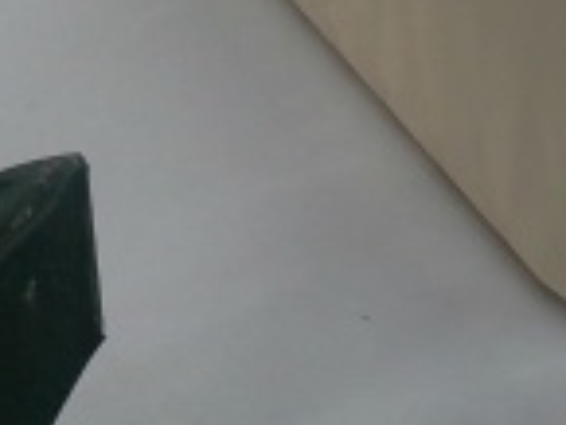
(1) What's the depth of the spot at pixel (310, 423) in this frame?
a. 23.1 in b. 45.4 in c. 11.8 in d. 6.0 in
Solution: d
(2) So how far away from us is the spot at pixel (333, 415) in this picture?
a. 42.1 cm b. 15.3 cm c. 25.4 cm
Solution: b
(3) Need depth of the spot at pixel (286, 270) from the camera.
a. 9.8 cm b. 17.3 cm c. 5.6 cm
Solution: b
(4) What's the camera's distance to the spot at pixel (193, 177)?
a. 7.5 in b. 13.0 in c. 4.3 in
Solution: a
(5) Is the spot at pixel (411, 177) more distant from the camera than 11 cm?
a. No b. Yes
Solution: b
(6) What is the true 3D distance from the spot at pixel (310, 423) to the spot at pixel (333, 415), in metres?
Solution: 0.004 m
